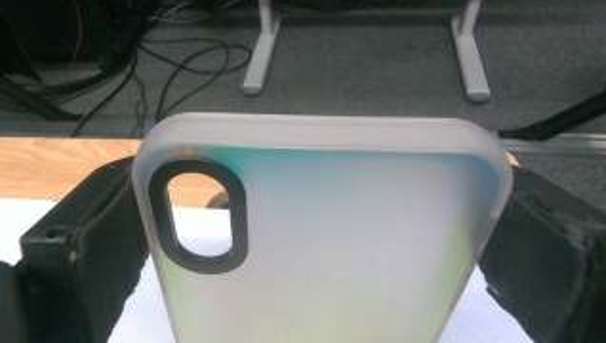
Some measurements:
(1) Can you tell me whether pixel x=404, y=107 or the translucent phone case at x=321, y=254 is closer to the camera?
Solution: The translucent phone case at x=321, y=254
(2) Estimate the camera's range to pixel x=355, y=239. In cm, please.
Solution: 8.1 centimeters
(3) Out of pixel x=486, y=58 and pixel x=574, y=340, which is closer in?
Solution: Pixel x=574, y=340
